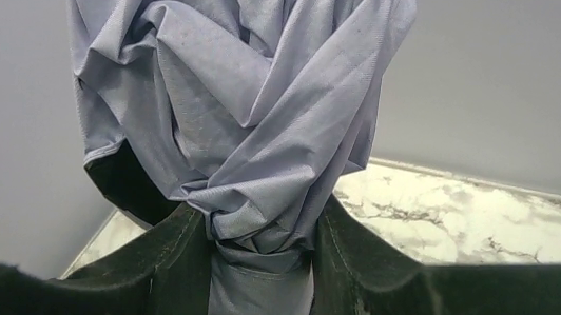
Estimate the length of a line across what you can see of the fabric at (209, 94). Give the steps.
Actual size ~ 8.3 cm
Edges: (72, 50), (371, 147)
Apparent size = sqrt((371 - 72)**2 + (147 - 50)**2) = 314 px
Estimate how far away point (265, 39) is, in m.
0.104
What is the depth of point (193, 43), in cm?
9.9
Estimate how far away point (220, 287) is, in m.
0.125
